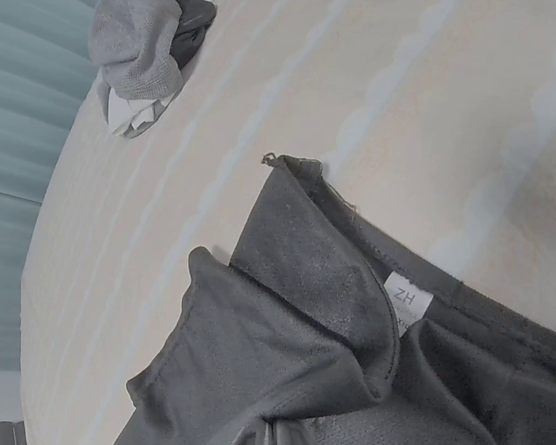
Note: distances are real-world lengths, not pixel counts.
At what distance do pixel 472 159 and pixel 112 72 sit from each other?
1.220ft

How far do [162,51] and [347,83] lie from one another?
0.737 feet

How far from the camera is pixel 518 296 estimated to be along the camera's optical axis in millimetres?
82

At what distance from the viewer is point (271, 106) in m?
0.197

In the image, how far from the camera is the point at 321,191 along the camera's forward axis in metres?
0.146

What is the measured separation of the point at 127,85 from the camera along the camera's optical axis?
0.286m

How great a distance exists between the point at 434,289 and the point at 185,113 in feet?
0.897

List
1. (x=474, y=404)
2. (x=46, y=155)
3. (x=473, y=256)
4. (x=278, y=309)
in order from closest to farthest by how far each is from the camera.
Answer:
1. (x=474, y=404)
2. (x=473, y=256)
3. (x=278, y=309)
4. (x=46, y=155)

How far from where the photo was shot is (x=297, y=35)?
20.6cm

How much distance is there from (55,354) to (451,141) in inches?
25.36

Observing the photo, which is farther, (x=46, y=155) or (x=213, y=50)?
(x=46, y=155)

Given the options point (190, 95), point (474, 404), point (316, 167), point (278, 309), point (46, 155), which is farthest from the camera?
point (46, 155)

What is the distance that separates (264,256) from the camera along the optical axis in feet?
0.494

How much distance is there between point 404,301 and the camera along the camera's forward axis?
0.106 metres

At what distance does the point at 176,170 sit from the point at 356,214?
182mm

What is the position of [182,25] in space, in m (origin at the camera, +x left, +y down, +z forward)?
(0.110, -0.240, 0.303)

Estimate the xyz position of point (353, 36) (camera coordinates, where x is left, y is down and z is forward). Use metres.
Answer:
(-0.049, -0.122, 0.170)

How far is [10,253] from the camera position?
1263 millimetres

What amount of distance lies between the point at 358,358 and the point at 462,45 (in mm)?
163

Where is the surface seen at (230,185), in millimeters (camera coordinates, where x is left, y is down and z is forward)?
(33, -26, 198)

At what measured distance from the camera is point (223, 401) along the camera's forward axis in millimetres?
142

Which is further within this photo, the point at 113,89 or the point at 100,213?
the point at 100,213

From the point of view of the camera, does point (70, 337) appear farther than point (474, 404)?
Yes
